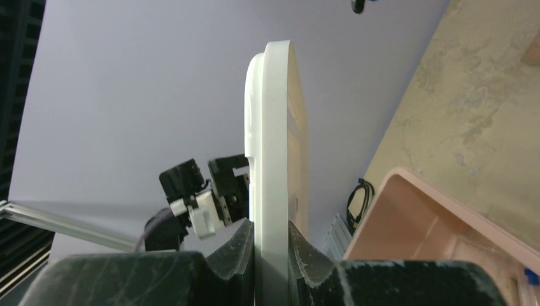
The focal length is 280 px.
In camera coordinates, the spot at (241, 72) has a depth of 70.5 centimetres.
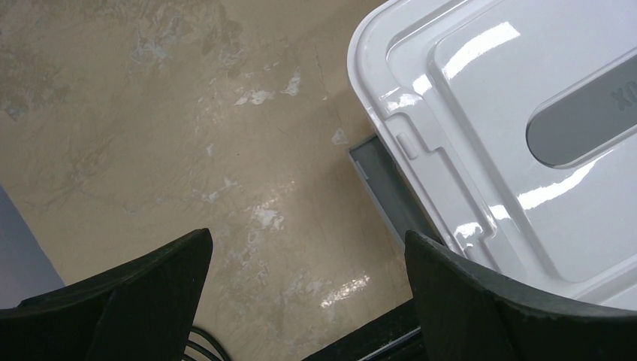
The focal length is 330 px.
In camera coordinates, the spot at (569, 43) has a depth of 16.6 centimetres.
